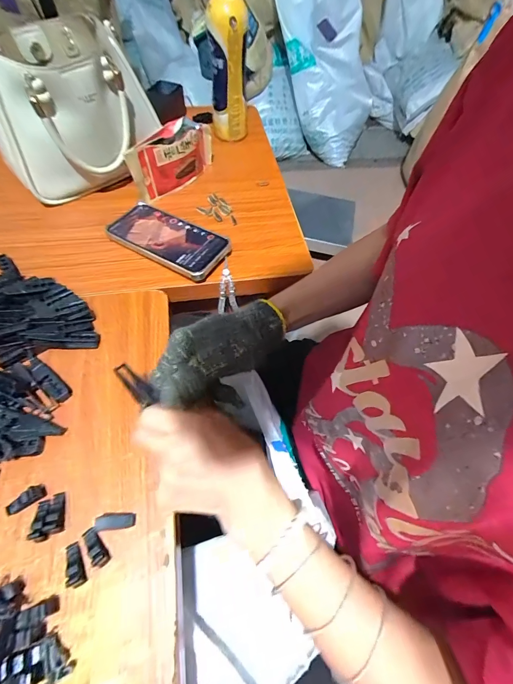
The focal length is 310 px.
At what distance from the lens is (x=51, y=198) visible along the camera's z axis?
466mm

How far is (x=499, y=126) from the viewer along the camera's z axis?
15.7 cm

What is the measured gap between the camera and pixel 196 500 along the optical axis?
0.722ft

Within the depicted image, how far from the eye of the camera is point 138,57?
153.5cm

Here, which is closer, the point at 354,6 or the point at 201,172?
the point at 201,172

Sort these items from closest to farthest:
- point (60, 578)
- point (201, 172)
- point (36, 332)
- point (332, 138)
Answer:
point (60, 578), point (36, 332), point (201, 172), point (332, 138)

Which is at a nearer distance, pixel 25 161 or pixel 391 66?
pixel 25 161

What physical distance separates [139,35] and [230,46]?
144.8 cm

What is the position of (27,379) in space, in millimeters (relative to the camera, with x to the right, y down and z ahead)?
(-232, 38, 314)

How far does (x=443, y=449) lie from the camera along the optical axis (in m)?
0.141

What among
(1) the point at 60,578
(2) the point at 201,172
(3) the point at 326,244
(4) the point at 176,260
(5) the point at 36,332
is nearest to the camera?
(1) the point at 60,578

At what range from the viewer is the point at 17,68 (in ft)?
1.119

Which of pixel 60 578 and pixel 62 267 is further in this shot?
pixel 62 267

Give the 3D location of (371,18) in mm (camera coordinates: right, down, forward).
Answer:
(581, -1632, 1563)

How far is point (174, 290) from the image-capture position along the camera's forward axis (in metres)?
0.412

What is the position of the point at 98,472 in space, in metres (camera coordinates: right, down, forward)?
(-0.146, 0.121, 0.287)

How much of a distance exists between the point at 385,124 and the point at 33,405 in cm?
225.7

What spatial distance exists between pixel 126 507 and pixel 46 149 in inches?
17.77

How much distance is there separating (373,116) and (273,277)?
6.478 feet

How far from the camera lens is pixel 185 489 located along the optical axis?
21.4 cm

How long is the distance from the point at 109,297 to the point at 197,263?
0.117 m

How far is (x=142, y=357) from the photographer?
13.85 inches

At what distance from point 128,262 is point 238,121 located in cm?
35.4
